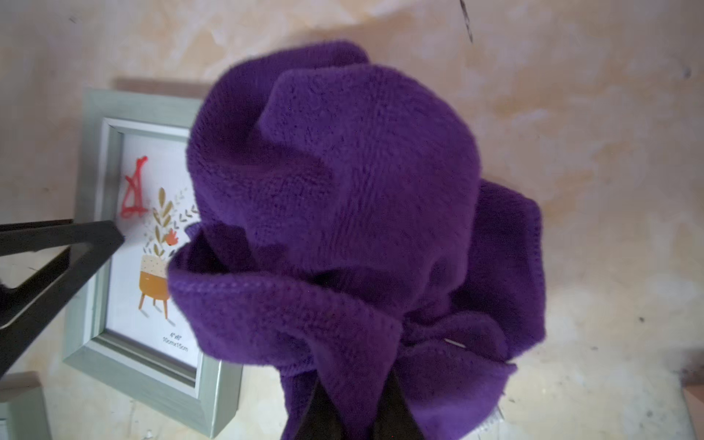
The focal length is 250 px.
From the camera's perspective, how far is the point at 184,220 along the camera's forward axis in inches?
6.83

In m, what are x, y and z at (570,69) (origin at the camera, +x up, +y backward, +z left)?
(0.067, -0.119, -0.105)

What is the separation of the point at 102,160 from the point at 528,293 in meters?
0.280

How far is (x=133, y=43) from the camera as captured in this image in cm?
19.4

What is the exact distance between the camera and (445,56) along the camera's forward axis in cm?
13.4

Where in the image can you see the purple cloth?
(343, 190)

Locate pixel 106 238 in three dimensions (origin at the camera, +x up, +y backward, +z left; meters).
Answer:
(-0.012, -0.149, 0.149)

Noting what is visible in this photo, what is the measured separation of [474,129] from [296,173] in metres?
0.104

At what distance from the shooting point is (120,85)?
19.7 centimetres

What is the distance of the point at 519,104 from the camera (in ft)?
0.410

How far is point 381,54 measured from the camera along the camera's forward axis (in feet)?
0.467

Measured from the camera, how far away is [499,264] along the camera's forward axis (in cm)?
11.8

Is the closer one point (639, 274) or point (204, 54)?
point (639, 274)

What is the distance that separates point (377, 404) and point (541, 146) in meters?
0.131

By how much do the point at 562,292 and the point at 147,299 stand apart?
0.266m

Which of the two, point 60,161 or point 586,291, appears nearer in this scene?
point 586,291

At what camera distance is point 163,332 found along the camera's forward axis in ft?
0.596
